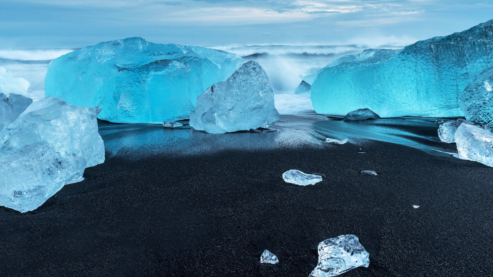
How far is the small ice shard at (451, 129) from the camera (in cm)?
312.3
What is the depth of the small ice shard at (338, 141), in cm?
311.1
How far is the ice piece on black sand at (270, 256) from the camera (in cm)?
141.8
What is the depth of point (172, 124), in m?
4.01
